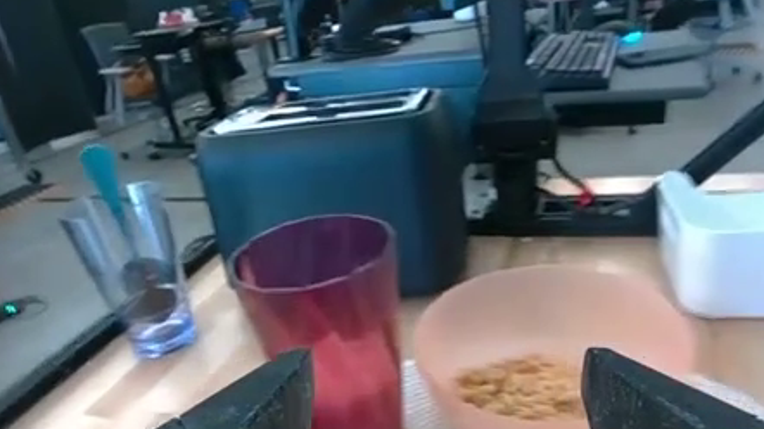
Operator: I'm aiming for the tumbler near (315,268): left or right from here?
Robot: Left
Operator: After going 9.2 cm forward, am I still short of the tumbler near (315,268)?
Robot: Yes
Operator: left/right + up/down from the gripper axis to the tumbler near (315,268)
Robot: 6.3 cm left and 6.0 cm down
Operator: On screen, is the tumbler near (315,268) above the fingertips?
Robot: Yes
